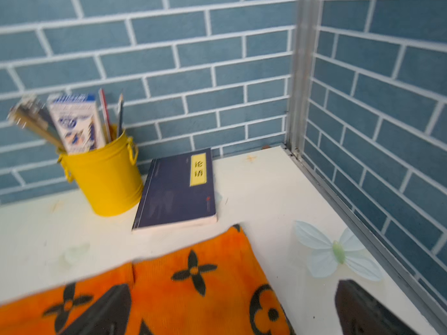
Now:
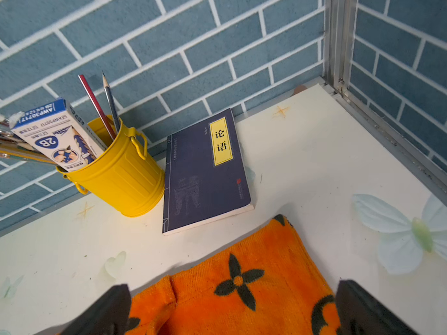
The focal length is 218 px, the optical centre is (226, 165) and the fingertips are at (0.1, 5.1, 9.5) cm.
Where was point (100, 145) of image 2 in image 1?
[105, 139]
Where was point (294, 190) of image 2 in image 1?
[251, 213]
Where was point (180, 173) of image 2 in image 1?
[158, 187]
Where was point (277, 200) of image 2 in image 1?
[236, 218]
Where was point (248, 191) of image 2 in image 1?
[214, 207]
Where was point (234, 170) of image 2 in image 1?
[206, 191]
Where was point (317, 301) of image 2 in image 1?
[256, 290]
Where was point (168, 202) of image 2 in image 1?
[142, 207]
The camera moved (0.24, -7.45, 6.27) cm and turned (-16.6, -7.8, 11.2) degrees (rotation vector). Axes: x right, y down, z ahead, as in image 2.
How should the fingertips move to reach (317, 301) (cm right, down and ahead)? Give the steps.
Match in image 1: (256, 290)
Lens distortion: small
Without the rotation = (256, 290) rotated by (16.6, 7.8, -11.2) degrees = (298, 209)
Disparity in y = 209 − 301 = -92 px
Pixels from centre = 209 − 165 = 44 px
Depth = (focal length × move down − pixels from centre × move ahead) ÷ disparity = (218 × (-7.45) − 44 × 6.27) ÷ (-92) = (-1624.1 − 275.88) ÷ (-92) = -1899.98 ÷ (-92) = 20.7 cm
Right of the camera ≈ 8.7 cm
Down from the camera ≈ 12.0 cm
From the fingertips = (right, down, depth) − fingertips = (8.7, 12.0, 20.7) − (0.1, 5.1, 9.5) = (8.6, 6.9, 11.2) cm
Between the fingers? no
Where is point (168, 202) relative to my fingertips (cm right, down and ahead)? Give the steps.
Match in image 1: (142, 207)
Lens distortion: small
Without the rotation = (142, 207) rotated by (16.6, 7.8, -11.2) degrees = (179, 155)
Disparity in y = 155 − 202 = -47 px
Pixels from centre = 155 − 165 = -10 px
Depth = (focal length × move down − pixels from centre × move ahead) ÷ disparity = (218 × (-7.45) − (-10) × 6.27) ÷ (-47) = (-1624.1 − (-62.7)) ÷ (-47) = -1561.4 ÷ (-47) = 33.2 cm
Right of the camera ≈ -8.8 cm
Down from the camera ≈ 5.2 cm
From the fingertips = (right, down, depth) − fingertips = (-8.8, 5.2, 33.2) − (0.1, 5.1, 9.5) = (-8.9, 0.1, 23.7) cm
Between the fingers? no
